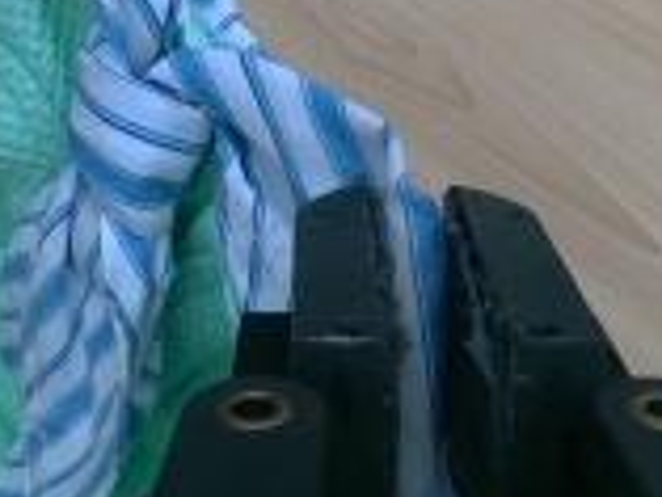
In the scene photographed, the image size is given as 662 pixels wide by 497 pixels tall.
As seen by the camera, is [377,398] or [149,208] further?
[149,208]

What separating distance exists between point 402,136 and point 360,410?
211 mm

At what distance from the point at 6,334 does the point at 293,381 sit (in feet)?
0.211

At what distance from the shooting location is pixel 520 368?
7.4 cm

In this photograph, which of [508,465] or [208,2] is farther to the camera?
[208,2]

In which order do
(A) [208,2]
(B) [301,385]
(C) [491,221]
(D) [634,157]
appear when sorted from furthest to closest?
(D) [634,157]
(A) [208,2]
(C) [491,221]
(B) [301,385]

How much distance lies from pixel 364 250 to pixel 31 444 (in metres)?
0.058

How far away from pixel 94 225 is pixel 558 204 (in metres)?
0.194

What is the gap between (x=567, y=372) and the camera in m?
0.074

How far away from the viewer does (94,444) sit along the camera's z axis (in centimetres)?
11.2

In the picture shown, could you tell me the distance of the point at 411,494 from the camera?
0.289 ft

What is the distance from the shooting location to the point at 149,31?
0.106 metres

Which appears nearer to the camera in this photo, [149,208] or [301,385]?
[301,385]

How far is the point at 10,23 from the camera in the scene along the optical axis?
12.3 centimetres

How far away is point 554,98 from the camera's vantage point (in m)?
0.290

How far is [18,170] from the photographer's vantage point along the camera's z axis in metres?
0.133

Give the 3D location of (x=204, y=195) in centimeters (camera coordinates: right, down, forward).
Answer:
(-1.5, -0.6, 10.7)

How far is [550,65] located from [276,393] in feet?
0.810

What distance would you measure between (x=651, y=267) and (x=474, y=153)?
62 mm

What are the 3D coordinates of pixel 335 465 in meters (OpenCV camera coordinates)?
(0.000, 0.017, 0.074)

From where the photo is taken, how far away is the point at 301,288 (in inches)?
3.13

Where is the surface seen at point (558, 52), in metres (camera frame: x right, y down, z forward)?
(0.075, -0.064, 0.297)

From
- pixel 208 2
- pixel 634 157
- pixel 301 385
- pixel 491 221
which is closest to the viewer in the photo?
pixel 301 385
